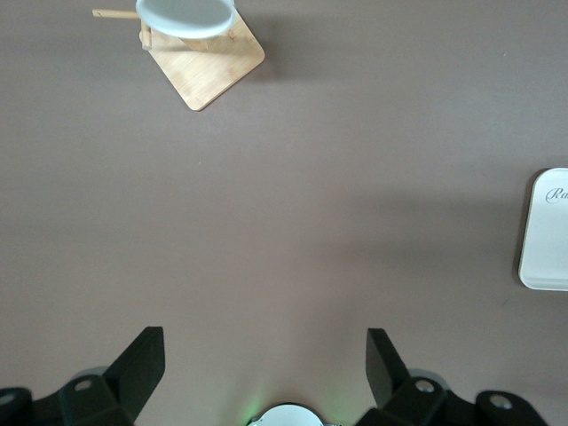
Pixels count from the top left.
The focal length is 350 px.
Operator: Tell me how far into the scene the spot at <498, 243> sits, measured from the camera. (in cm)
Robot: approx. 61.9 centimeters
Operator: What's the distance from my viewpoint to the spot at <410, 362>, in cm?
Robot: approx. 67.5 centimeters
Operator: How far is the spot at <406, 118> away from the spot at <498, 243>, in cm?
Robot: approx. 28.3 centimeters
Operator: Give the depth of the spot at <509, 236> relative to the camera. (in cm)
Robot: approx. 61.5 centimeters
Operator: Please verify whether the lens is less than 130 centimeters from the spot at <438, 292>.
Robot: yes
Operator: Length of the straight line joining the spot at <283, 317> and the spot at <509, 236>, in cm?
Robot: approx. 44.3 centimeters
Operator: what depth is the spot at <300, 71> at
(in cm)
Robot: approx. 58.1 centimeters
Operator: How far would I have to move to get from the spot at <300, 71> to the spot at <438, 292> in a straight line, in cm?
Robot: approx. 47.3 centimeters
